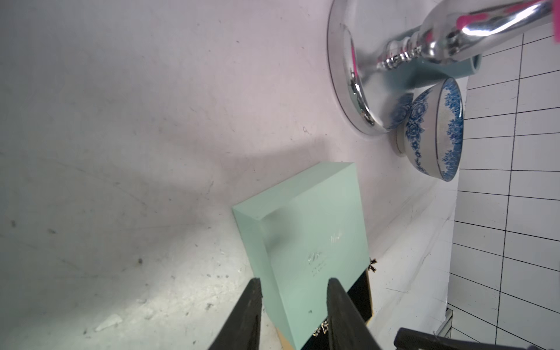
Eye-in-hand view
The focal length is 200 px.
**Range to the box at column 300, row 224? Answer in a sentence.**
It's about 12.1 cm away.

**Forward gap along the approach axis between gripper tips and the bowl at column 430, row 130? Tell me briefly.**
14.9 cm from the fingertips.

**vertical distance from gripper axis to the box at column 300, row 224 (end-effector frame)? Answer in a sentence.**
It's 0.7 cm up.

**what in-plane offset gets the end effector aligned with the bowl at column 430, row 130 in the wrist cam view
Answer in a sentence.**
Move 16.1 cm right and 3.1 cm up.

**Which way must you shift to be aligned with the box at column 300, row 224: left or right? Tell me briefly.**
Right, that's it.

